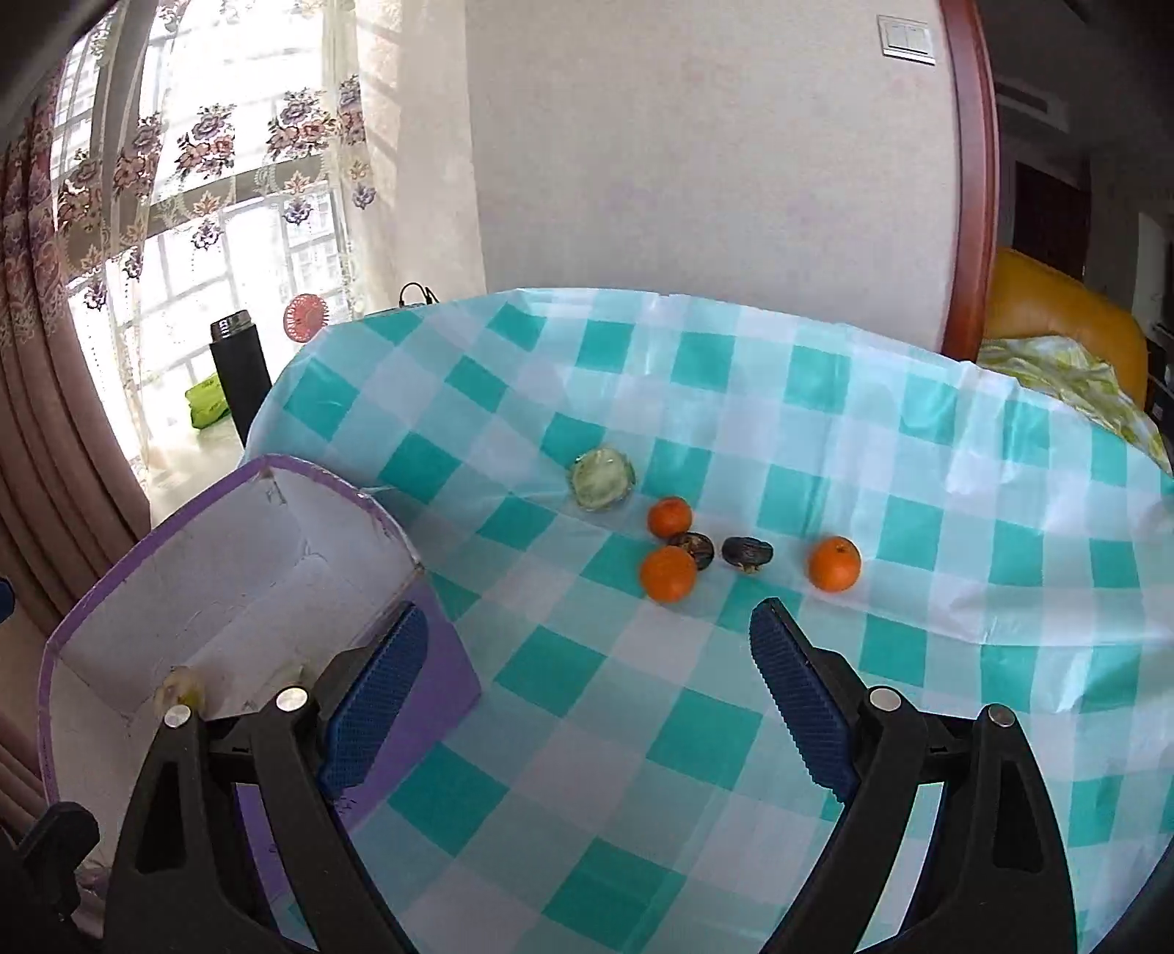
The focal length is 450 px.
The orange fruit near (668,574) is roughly 4 cm across.
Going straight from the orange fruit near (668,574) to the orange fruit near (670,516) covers 7 cm.
